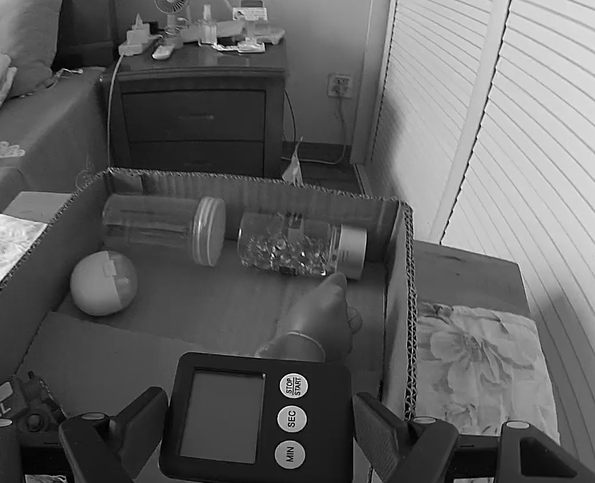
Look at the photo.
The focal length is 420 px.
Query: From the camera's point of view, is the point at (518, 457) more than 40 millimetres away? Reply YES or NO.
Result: YES.
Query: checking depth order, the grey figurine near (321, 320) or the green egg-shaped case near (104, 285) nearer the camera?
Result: The grey figurine.
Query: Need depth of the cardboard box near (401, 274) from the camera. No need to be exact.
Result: 268 millimetres.
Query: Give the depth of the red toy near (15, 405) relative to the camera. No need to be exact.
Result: 191 millimetres.
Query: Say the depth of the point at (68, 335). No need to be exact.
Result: 261 millimetres.
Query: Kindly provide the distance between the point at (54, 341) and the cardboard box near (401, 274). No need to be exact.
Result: 240 millimetres.
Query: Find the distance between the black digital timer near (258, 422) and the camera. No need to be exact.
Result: 109 millimetres.
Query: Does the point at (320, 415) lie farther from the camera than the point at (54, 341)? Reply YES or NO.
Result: NO.
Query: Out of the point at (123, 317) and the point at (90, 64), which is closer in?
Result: The point at (123, 317).
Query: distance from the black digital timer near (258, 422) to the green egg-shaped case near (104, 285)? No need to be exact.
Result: 210 millimetres.
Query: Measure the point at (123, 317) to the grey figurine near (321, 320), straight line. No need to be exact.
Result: 146 millimetres.
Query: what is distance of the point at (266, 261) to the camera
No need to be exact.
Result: 322 millimetres.
